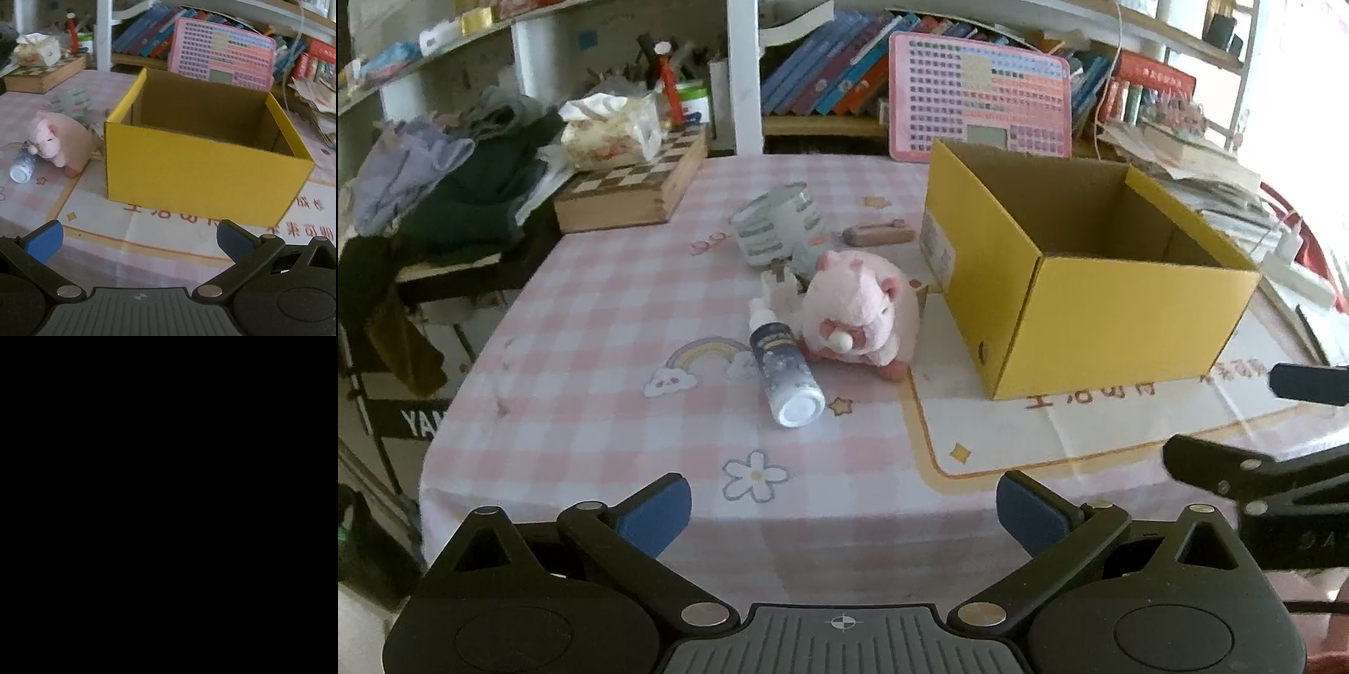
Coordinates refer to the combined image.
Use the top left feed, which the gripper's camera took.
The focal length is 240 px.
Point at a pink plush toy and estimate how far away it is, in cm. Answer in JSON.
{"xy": [60, 141], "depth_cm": 30.8}
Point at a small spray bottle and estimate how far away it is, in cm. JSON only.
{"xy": [22, 167], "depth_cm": 31.7}
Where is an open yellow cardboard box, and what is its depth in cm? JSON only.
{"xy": [198, 169], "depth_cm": 25.6}
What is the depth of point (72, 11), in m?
0.750
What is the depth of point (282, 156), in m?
0.222
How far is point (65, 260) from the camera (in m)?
0.270
